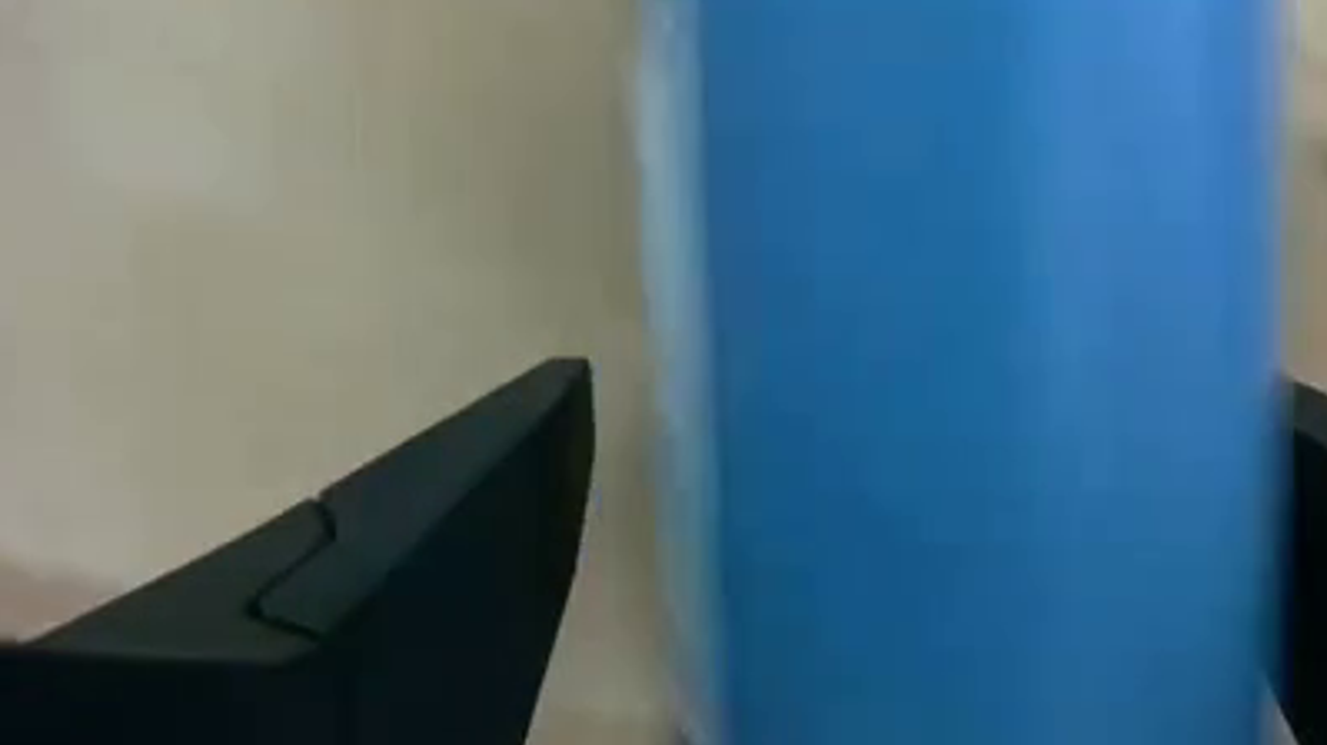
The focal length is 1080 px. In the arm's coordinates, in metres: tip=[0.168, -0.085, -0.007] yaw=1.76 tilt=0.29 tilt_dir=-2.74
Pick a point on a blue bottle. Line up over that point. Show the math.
Blue bottle: pixel (956, 204)
Where the gripper would land: (913, 411)
Gap right in the picture ≈ 0.001 m
Gap up in the picture ≈ 0.022 m
Picture right, in the arm's axes = (cos(yaw), sin(yaw)) = (cos(1.76), sin(1.76)) = (-0.188, 0.982)
Picture up, in the arm's axes = (-sin(yaw), cos(yaw)) = (-0.982, -0.188)
Move = gap right × picture right + gap up × picture up = 0.001 × (-0.188, 0.982) + 0.022 × (-0.982, -0.188) = (-0.022, -0.003) m
Target = tip + move = (0.168, -0.085) + (-0.022, -0.003) = (0.146, -0.088) m
Length of the move = √((-0.022)² + (-0.003)²) = 0.022 m
Lined up already (within 0.02 m)? 0.022 ≥ 0.02, so no
